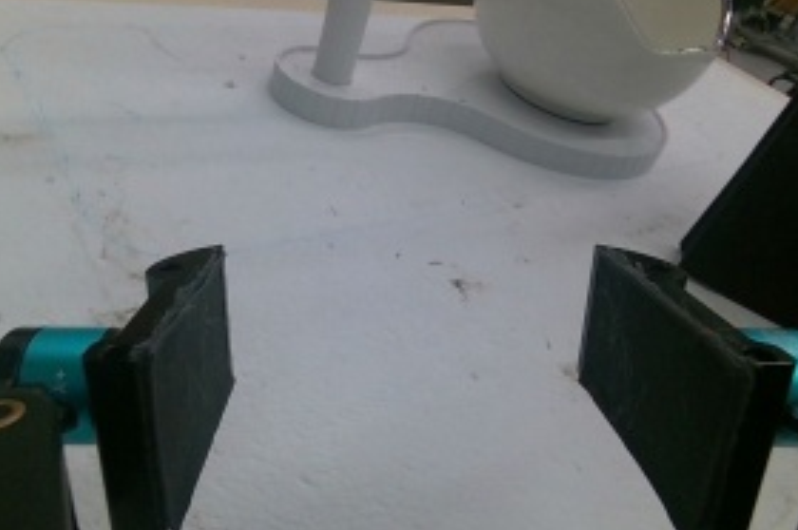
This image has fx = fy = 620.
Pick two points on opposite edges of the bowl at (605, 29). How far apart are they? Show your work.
True size ≈ 13.1 cm
Edges: (480, 32), (725, 32)
Apparent size = 725 - 480 = 245 px
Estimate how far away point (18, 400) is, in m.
0.07
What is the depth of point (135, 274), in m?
0.20
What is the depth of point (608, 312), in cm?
9.7
